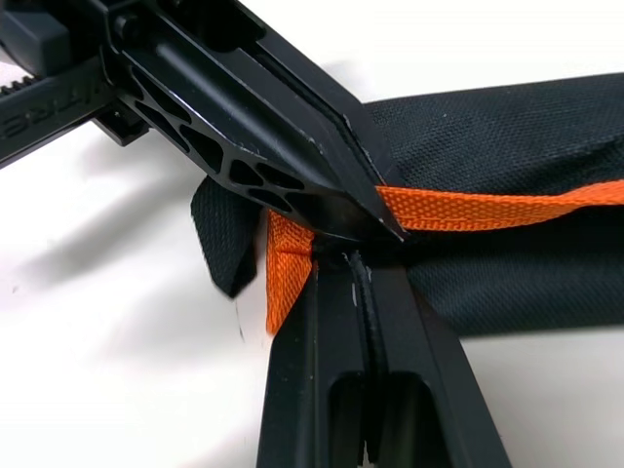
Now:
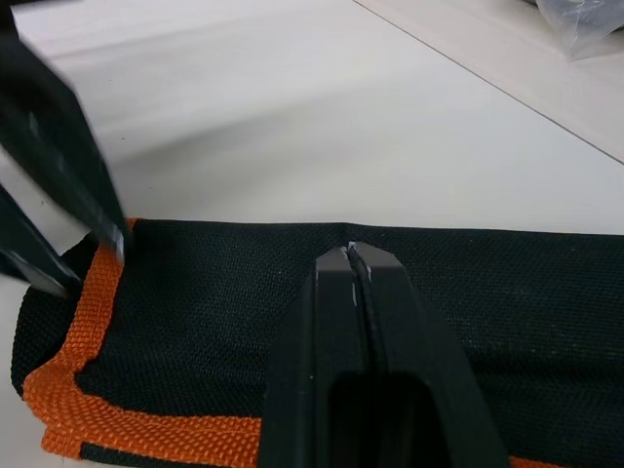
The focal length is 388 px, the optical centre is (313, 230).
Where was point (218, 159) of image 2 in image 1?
hidden
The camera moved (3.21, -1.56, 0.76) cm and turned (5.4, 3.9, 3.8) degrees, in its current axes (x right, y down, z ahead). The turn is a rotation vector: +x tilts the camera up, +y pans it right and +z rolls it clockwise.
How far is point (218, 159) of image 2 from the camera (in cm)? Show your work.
In image 1: hidden, so can't triangulate
Depth ≈ 15.9 cm
